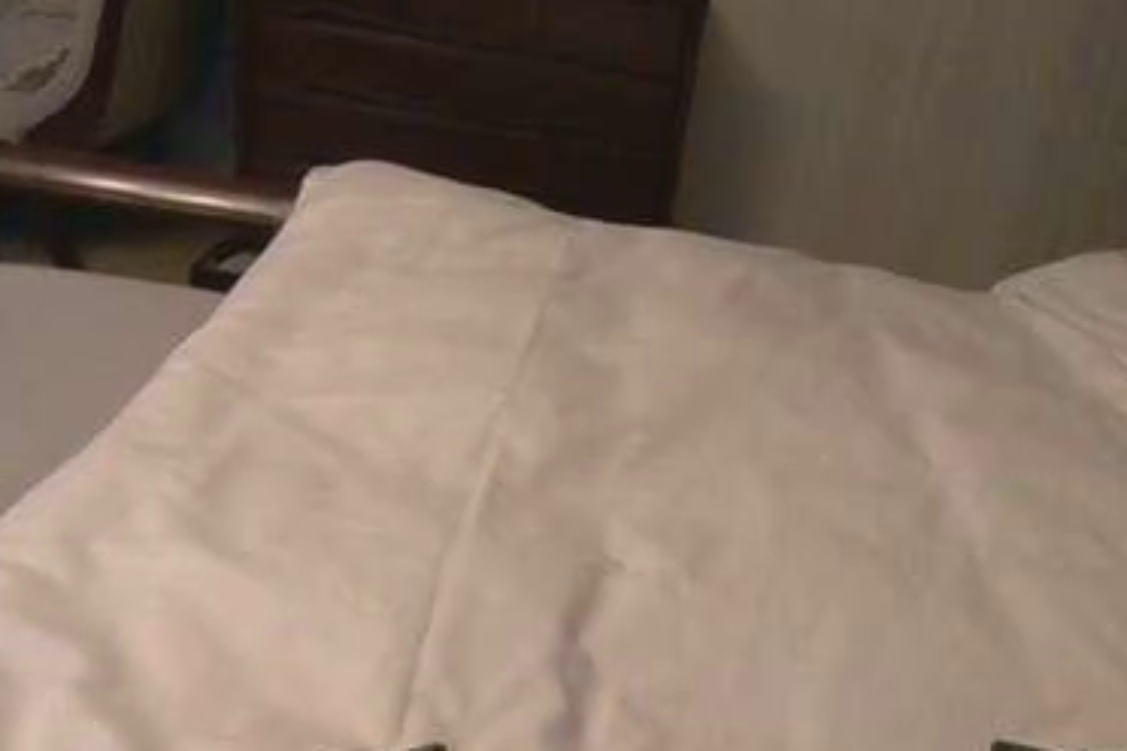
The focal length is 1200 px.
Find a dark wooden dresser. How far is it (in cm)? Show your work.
Position in the image: (519, 71)
Edge pixels: (240, 44), (688, 100)
Apparent size = √((688 - 240)² + (100 - 44)²) = 451 px
Physical size ≈ 112.3 cm
Distance = focal length · physical size / apparent size = 1200 · 112.3 / 451 = 298.8 cm
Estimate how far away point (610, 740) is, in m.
0.648
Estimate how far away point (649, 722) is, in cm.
66.9
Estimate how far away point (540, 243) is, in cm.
149.0
